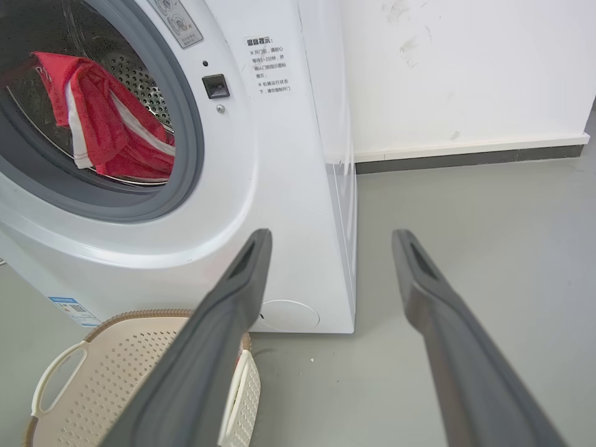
Operator: How far is pixel x=135, y=270 from me, looking through this camera?
a) 8.2 centimeters
b) 15.1 centimeters
c) 52.0 centimeters
d) 28.1 centimeters
Robot: c) 52.0 centimeters
Operator: depth of pixel x=198, y=147
a) 69.3 centimeters
b) 36.6 centimeters
Robot: b) 36.6 centimeters
Operator: I'd like the distance from the camera to pixel x=554, y=75.
a) 70.1 centimeters
b) 45.3 centimeters
Robot: a) 70.1 centimeters
Operator: For this image, is the camera closer to pixel x=320, y=407 or not, when compared with pixel x=280, y=78?
a) No
b) Yes
Robot: a) No
Operator: What's the distance to pixel x=537, y=202 from the camera position?
a) 73.2 centimeters
b) 152.7 centimeters
Robot: a) 73.2 centimeters
Operator: Pixel x=370, y=34 is how far from pixel x=537, y=202?
a) 34.2 centimeters
b) 61.8 centimeters
Robot: b) 61.8 centimeters
Operator: Could you estimate how far pixel x=370, y=34 is from the camera?
a) 109.6 centimeters
b) 74.7 centimeters
Robot: b) 74.7 centimeters
